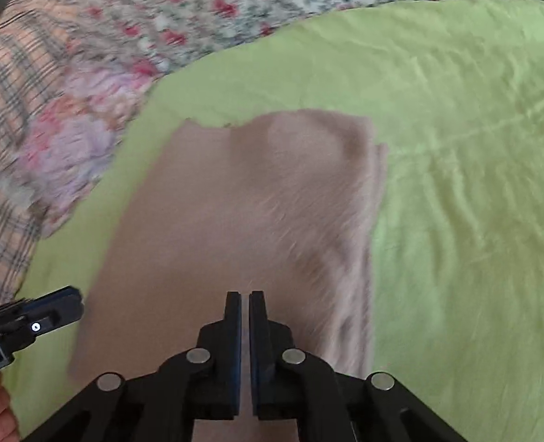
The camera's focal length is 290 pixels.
Operator: For point (50, 32) and point (462, 340), whose distance to the camera is larger?
(A) point (50, 32)
(B) point (462, 340)
Robot: A
Operator: Distance of point (225, 70) from the lens?
(A) 16.8 inches
(B) 9.1 inches
Robot: A
Operator: Compare point (294, 213) with point (406, 140): which one is closer to the camera?
(A) point (294, 213)
(B) point (406, 140)
Robot: A
Operator: Point (462, 340) is how far from point (225, 70)?
(A) 18.5 inches
(B) 110.7 inches
(C) 33.5 inches
(D) 60.9 inches
Robot: A
Operator: Need depth of point (110, 78) from the camera.
(A) 20.5 inches
(B) 11.2 inches
Robot: A
Operator: Tell me the distance from the camera to point (159, 66).
(A) 31.3 inches
(B) 20.9 inches
Robot: B
